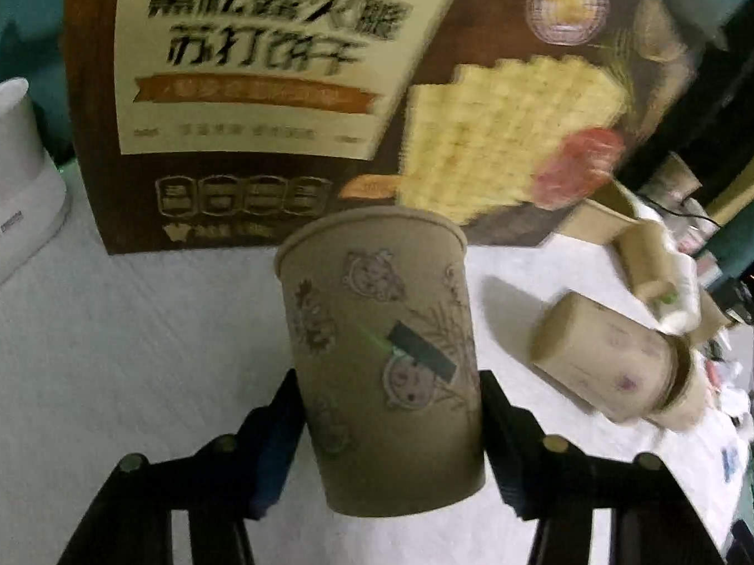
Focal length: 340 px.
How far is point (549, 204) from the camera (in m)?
0.227
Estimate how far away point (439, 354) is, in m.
0.090
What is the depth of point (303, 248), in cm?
10.1
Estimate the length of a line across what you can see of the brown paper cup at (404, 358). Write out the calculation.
Actual size ≈ 5.4 cm
Endpoints: (296, 374), (474, 348)
Size in pixels = sqrt((474 - 296)^2 + (374 - 348)^2) = 180 px
